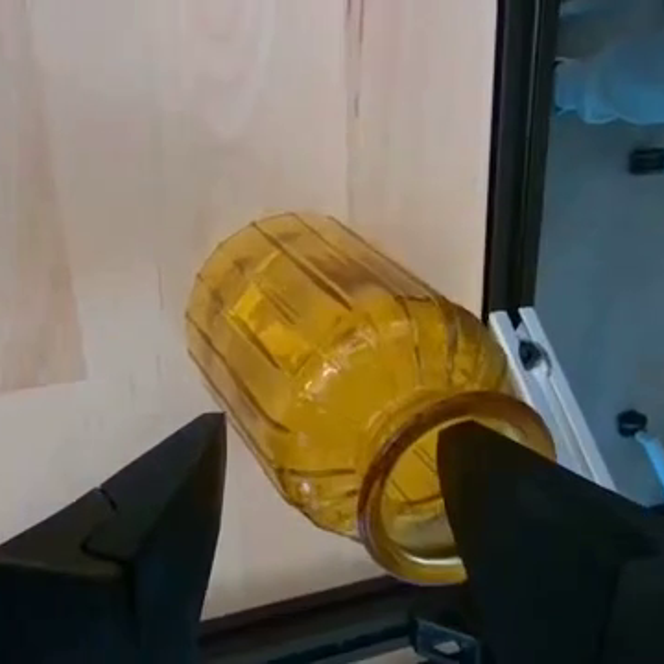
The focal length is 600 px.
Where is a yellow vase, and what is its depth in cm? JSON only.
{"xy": [349, 362], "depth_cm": 10.9}
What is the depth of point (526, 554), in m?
0.076
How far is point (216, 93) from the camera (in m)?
0.173
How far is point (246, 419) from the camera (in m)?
0.131
